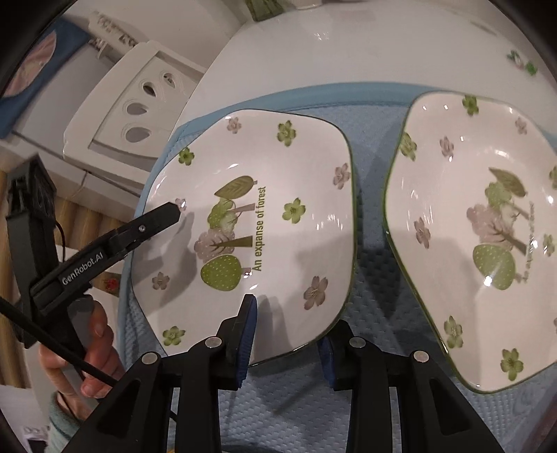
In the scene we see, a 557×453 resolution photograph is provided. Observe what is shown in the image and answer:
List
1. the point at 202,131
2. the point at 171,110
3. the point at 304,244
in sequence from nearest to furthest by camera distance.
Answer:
the point at 304,244 → the point at 202,131 → the point at 171,110

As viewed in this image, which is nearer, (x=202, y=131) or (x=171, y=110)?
(x=202, y=131)

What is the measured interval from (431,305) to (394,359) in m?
0.028

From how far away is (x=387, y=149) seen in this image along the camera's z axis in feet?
0.400

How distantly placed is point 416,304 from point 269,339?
0.082 metres

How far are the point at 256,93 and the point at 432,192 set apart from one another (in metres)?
0.216

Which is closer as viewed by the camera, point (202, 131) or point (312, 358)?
point (312, 358)

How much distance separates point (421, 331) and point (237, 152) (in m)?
0.179

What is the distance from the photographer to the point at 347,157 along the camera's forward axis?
0.101 meters

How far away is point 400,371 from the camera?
2.41 inches

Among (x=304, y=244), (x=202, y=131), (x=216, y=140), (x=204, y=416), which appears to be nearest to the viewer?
(x=204, y=416)

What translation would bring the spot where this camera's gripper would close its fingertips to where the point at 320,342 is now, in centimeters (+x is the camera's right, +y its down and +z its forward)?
(1.7, 0.6, -4.1)

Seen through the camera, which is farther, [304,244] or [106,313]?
[106,313]

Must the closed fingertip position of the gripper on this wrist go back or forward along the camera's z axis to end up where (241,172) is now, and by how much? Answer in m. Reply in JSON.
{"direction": "forward", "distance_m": 0.031}

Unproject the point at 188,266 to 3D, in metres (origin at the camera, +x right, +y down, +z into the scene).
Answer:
(-0.071, 0.015, 0.157)

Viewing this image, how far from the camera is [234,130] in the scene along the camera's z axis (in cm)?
15.3

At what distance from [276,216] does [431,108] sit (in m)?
0.130

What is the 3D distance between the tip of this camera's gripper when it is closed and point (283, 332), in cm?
3.1

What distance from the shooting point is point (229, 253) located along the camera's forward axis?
0.147 metres

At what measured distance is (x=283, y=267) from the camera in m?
0.126

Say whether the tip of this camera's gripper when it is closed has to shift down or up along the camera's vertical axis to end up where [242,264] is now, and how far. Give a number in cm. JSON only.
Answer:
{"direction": "up", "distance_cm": 2.5}

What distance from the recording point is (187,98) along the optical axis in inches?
14.33

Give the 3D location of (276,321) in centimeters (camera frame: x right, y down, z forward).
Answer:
(-0.2, 3.9, 10.6)

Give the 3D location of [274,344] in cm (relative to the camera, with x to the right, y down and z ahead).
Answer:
(-0.2, 4.7, 9.6)

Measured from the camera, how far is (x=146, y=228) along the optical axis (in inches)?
5.29

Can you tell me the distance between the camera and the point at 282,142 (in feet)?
0.449
